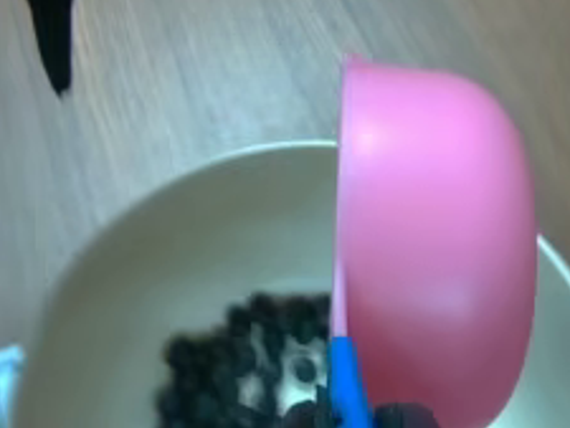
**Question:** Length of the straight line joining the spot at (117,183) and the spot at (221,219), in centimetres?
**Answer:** 11.0 centimetres

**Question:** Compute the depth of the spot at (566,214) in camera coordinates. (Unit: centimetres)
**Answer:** 36.8 centimetres

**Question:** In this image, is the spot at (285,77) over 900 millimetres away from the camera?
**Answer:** No

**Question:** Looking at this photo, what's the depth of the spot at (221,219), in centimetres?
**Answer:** 27.6 centimetres

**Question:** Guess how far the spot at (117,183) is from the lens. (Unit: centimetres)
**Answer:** 37.1 centimetres

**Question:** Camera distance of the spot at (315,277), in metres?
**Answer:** 0.302 metres

